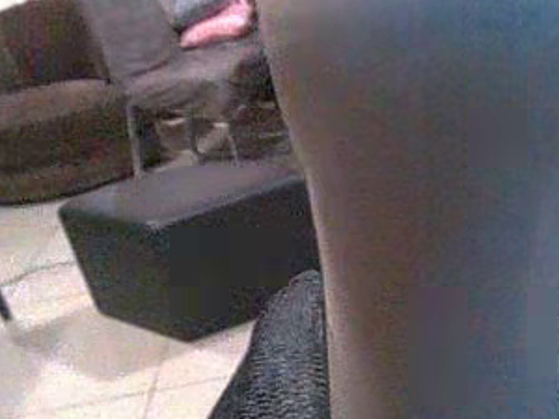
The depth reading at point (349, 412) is 5.7 centimetres.
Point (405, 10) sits 5.8 centimetres from the camera.
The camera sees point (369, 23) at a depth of 6.0 centimetres.
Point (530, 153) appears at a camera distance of 6.2 centimetres.
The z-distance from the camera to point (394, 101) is 6.1 centimetres.
